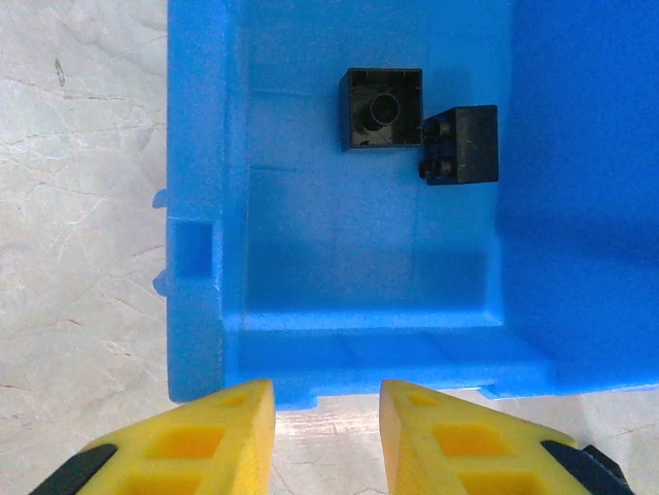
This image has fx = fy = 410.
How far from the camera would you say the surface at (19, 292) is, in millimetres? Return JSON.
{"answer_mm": 176}
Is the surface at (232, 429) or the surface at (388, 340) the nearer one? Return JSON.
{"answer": "surface at (232, 429)"}
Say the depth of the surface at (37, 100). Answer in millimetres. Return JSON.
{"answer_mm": 167}
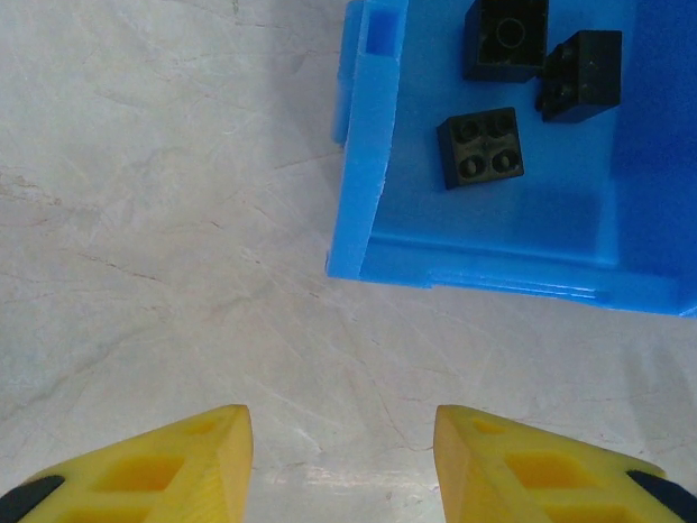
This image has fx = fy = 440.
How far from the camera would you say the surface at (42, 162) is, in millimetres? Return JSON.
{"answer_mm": 208}
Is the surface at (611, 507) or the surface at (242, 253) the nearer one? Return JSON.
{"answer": "surface at (611, 507)"}
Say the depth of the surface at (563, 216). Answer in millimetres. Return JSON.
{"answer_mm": 222}
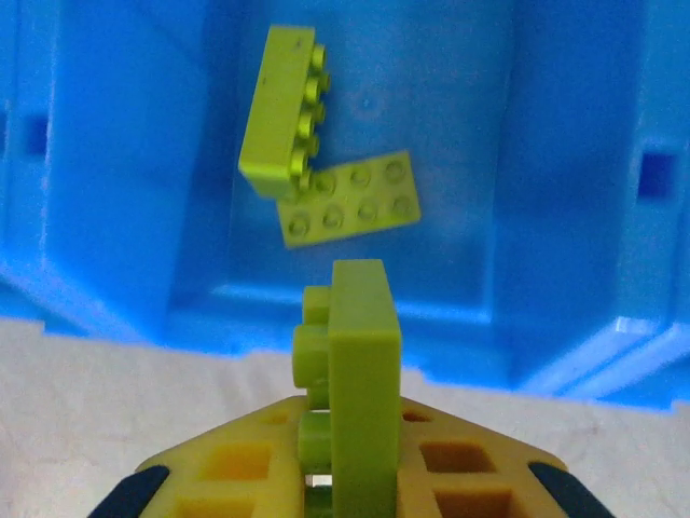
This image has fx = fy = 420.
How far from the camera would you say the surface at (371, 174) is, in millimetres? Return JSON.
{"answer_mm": 193}
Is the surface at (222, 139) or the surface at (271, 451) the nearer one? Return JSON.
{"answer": "surface at (271, 451)"}
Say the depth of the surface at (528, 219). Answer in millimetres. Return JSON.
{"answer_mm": 154}
